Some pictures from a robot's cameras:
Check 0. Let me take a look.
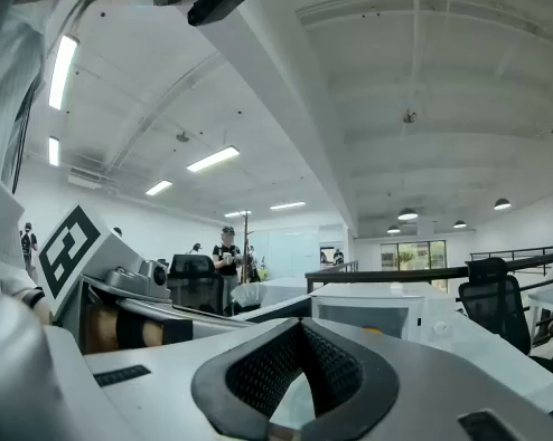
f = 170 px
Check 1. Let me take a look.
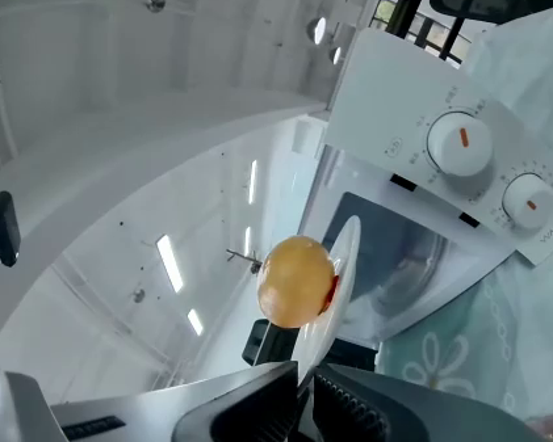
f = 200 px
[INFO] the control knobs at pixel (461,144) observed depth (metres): 0.08
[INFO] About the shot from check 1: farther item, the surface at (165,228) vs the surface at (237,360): surface at (237,360)
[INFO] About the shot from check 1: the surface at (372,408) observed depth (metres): 0.04
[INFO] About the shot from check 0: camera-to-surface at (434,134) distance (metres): 2.25
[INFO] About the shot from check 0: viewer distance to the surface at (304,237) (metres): 5.52
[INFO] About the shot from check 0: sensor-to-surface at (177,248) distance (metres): 4.76
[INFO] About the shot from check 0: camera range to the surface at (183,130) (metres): 3.01
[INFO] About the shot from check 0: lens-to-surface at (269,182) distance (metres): 4.97
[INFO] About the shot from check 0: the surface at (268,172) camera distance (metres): 4.49
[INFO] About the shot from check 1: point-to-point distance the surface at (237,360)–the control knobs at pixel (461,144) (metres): 5.53
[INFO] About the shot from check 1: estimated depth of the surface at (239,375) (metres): 0.07
